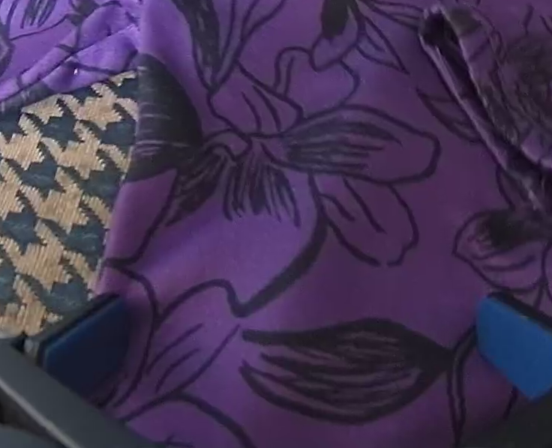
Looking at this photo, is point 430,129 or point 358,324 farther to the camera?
point 430,129

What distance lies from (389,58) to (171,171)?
0.297 ft

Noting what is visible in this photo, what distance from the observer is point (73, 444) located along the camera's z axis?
0.223ft

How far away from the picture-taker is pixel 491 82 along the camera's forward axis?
7.33 inches

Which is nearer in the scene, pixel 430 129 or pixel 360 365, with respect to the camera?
pixel 360 365

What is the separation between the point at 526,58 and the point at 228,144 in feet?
0.40

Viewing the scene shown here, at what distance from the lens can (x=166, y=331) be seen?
13.9cm

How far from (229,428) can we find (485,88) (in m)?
0.14

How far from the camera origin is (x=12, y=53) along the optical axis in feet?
0.66

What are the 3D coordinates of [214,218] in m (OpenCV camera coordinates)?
(-0.018, -0.002, 0.164)

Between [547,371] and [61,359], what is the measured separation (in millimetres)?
98

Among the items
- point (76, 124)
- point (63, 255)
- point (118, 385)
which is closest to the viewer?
point (118, 385)

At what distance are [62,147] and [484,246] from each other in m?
0.15

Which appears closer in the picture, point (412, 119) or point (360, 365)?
point (360, 365)

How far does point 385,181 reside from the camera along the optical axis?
16.9cm

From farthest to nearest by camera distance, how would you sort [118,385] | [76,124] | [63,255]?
1. [76,124]
2. [63,255]
3. [118,385]

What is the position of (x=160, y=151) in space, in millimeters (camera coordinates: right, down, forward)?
(-37, -23, 175)

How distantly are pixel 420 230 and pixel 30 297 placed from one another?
0.12 m

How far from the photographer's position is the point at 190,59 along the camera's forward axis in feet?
0.63

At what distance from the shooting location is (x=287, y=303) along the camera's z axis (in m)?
0.14

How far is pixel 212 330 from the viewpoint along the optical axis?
13.8cm

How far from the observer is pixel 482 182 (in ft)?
0.58

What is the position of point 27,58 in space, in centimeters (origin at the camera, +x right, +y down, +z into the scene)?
(-10.0, -6.4, 20.0)
